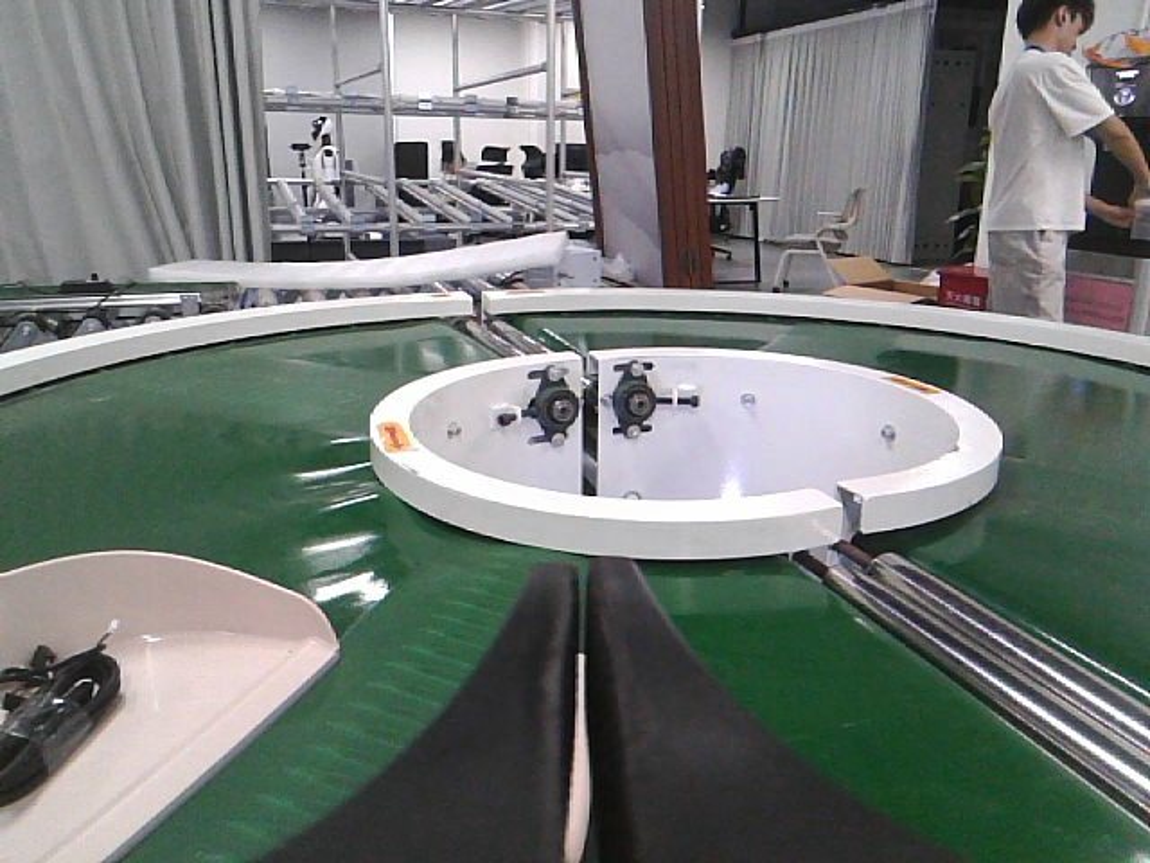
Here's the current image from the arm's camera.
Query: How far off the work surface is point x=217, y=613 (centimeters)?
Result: 1.9 centimetres
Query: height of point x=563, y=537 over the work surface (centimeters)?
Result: 1.8 centimetres
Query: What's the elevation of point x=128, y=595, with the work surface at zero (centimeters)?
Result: 3.2 centimetres
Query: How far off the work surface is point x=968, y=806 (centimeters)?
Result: 0.0 centimetres
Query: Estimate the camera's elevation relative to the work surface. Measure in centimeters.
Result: 30.5 centimetres
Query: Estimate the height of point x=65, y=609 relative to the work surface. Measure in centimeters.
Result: 3.3 centimetres
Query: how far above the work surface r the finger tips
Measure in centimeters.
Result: 24.3 centimetres
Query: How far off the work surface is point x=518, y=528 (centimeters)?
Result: 1.9 centimetres
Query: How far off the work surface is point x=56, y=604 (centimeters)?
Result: 3.7 centimetres
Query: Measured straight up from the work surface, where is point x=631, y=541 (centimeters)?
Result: 2.1 centimetres
